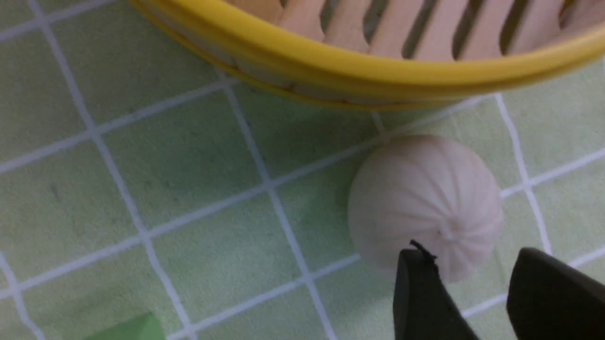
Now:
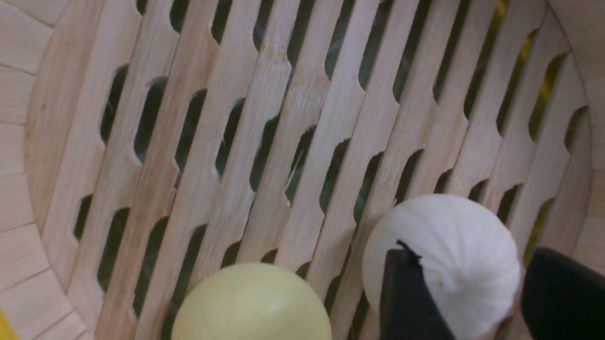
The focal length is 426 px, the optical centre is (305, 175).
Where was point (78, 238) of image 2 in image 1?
out of view
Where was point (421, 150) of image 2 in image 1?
out of view
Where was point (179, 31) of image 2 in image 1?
out of view
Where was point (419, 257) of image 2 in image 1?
on the gripper
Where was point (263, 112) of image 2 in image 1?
out of view
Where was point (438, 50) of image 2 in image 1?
out of view
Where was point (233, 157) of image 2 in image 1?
out of view
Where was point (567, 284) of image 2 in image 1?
on the gripper
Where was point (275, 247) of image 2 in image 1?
out of view
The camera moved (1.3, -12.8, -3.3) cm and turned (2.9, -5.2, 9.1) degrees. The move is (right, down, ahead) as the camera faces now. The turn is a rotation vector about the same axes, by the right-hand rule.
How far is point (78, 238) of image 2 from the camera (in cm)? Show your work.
Same point in image 1: out of view, so can't triangulate
Estimated depth ≈ 16.0 cm
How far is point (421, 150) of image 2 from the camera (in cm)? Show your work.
Same point in image 1: out of view, so can't triangulate
Estimated depth ≈ 16.6 cm
